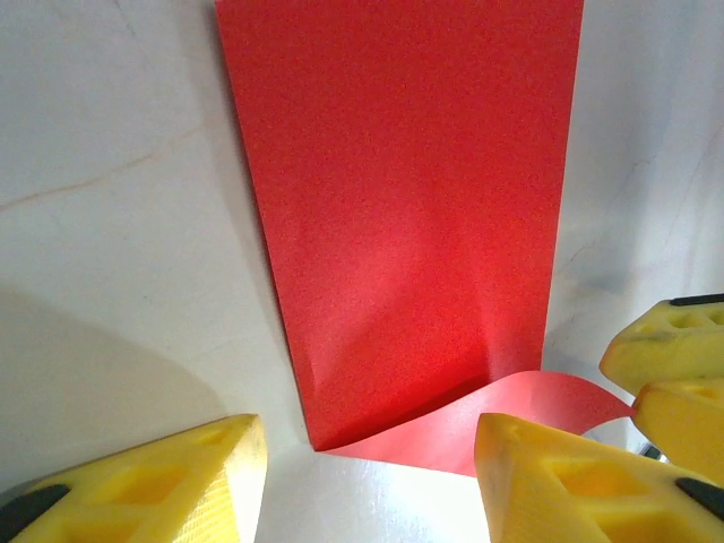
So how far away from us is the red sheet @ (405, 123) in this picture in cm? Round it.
10

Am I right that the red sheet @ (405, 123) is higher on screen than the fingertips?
yes

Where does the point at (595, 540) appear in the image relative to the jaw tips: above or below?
below

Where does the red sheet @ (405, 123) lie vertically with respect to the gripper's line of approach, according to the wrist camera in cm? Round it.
up 6

